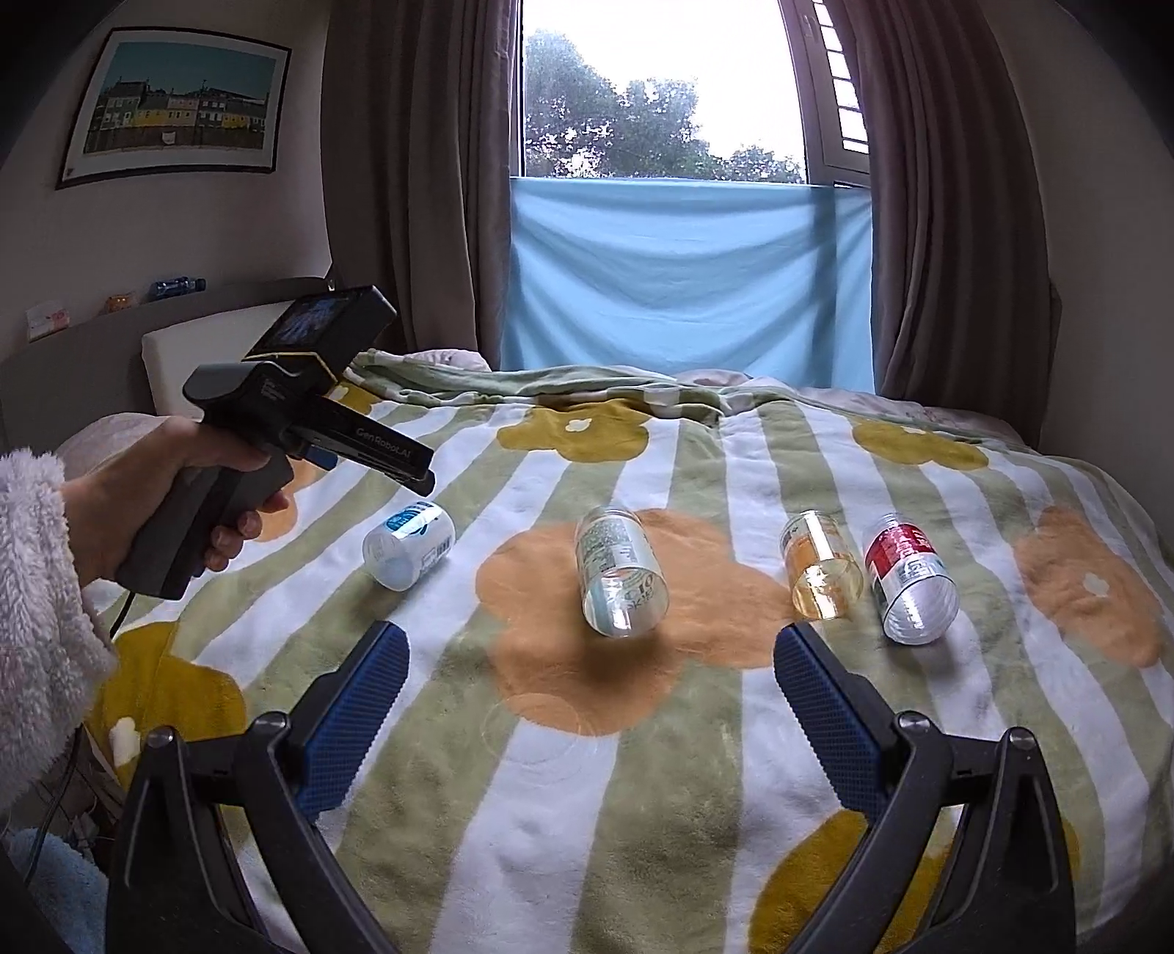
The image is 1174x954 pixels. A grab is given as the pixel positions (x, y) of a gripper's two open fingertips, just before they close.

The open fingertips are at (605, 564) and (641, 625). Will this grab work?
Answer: No

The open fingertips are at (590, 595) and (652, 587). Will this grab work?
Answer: No

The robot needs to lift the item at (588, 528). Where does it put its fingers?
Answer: [[566, 571], [660, 560]]

